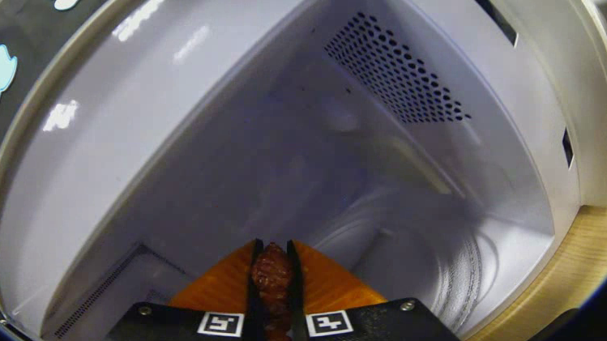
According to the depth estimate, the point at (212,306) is eight centimetres from the camera.
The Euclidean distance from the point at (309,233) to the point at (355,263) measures seven centimetres.
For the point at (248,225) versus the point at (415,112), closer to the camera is the point at (415,112).
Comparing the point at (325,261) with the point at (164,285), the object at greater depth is the point at (164,285).
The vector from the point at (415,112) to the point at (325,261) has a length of nine centimetres.
